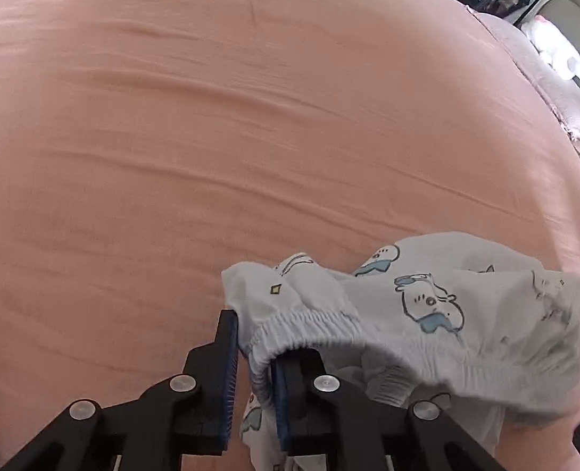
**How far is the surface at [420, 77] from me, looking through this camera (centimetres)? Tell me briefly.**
36.5 cm from the camera.

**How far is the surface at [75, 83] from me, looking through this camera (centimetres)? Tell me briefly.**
19.3 cm from the camera.

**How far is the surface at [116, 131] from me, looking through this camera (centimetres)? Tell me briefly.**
18.2 cm from the camera.

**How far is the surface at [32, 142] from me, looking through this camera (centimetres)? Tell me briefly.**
15.9 cm from the camera.

